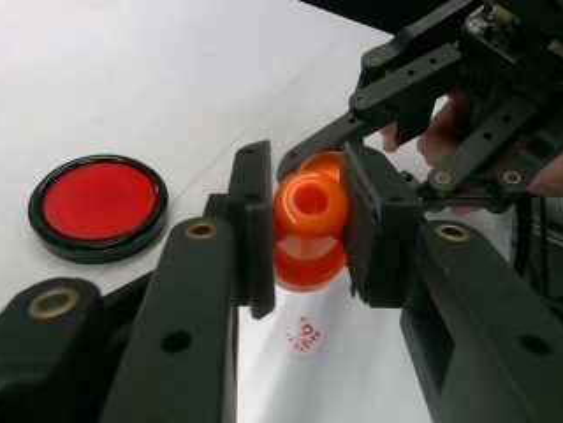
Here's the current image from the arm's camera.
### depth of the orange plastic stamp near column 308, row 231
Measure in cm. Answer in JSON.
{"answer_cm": 9.7}

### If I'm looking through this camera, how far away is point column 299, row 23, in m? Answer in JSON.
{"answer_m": 0.425}

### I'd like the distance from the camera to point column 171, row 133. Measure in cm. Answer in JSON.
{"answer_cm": 26.6}

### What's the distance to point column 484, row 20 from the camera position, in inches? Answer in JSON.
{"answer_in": 5.9}

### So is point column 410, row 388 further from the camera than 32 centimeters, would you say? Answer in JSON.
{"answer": false}

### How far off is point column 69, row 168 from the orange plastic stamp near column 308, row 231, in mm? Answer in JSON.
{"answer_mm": 171}

